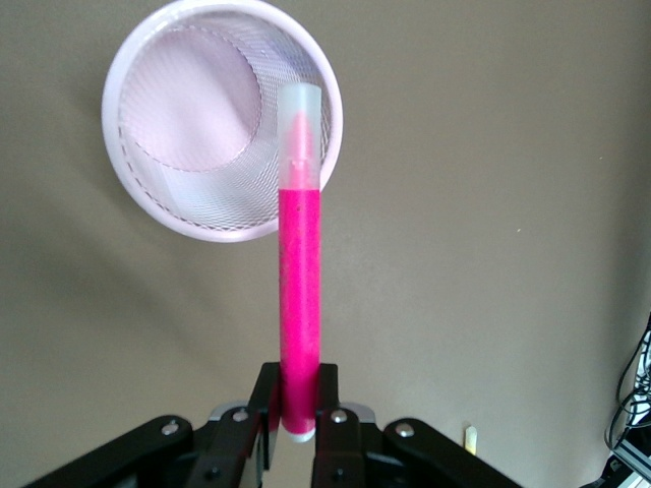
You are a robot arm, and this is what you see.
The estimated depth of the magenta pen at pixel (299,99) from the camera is 12.4 cm.
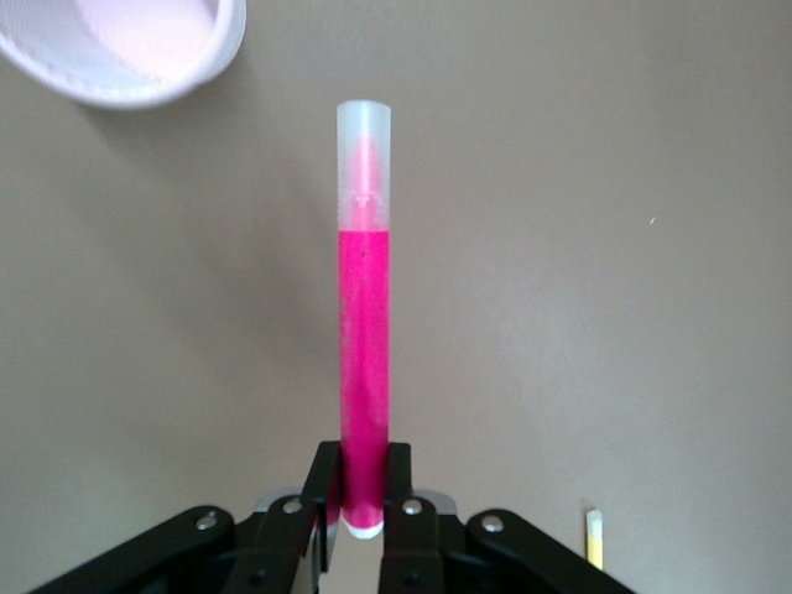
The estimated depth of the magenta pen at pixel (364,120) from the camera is 12.4 cm.
